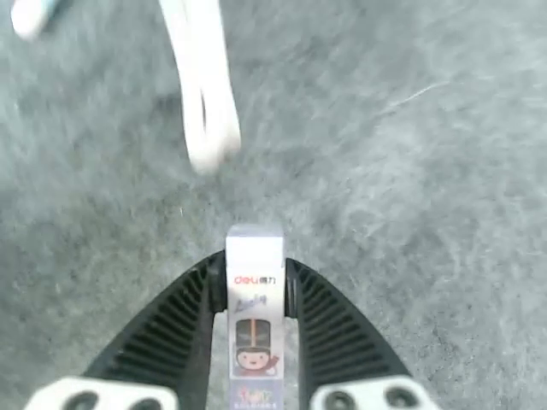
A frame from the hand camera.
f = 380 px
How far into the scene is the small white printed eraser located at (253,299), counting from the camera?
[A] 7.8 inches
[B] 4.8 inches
[B] 4.8 inches
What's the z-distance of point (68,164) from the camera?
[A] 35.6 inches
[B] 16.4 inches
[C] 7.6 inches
[C] 7.6 inches
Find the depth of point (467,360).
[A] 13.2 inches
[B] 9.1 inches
[B] 9.1 inches
